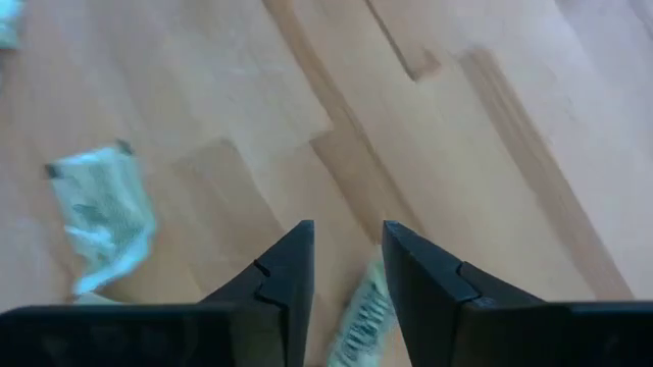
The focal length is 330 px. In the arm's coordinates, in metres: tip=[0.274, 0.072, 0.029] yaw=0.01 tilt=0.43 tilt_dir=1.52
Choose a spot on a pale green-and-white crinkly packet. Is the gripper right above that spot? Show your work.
Pale green-and-white crinkly packet: pixel (105, 205)
Where the gripper would land: (345, 229)
Error right in the picture ≈ -0.104 m
Error up in the picture ≈ 0.010 m
Picture right, in the arm's axes = (cos(yaw), sin(yaw)) = (cos(0.01), sin(0.01)) = (1.000, 0.010)
Picture up, in the arm's axes = (-sin(yaw), cos(yaw)) = (-0.010, 1.000)
Move = error right × picture right + error up × picture up = -0.104 × (1.000, 0.010) + 0.010 × (-0.010, 1.000) = (-0.104, 0.009) m
Goal = tip + move = (0.274, 0.072) + (-0.104, 0.009) = (0.170, 0.081) m
Distance to move = √((-0.104)² + 0.009²) = 0.104 m
Lined up (within 0.02 m)? 0.104 ≥ 0.02, so no
